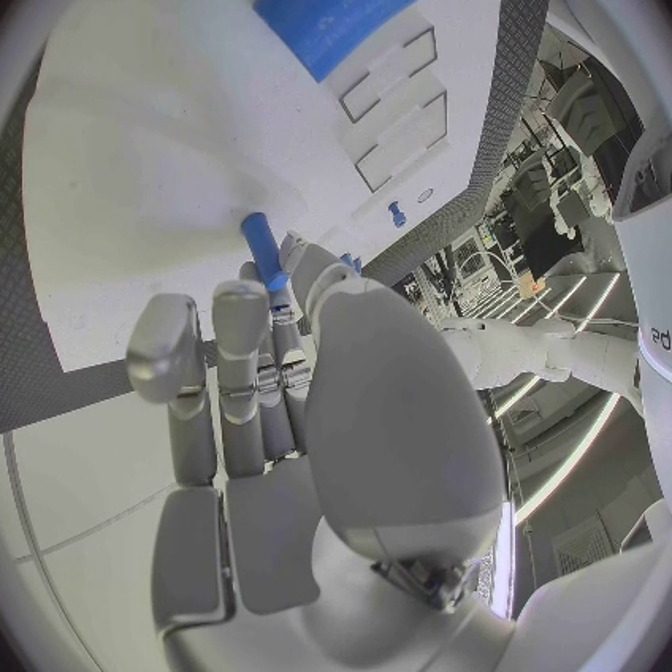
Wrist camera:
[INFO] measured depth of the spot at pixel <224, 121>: 6.8 centimetres.
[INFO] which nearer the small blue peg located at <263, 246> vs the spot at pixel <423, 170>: The small blue peg located at <263, 246>.
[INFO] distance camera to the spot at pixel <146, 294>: 12.4 centimetres.
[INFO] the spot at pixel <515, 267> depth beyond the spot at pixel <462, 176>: 209.6 centimetres.
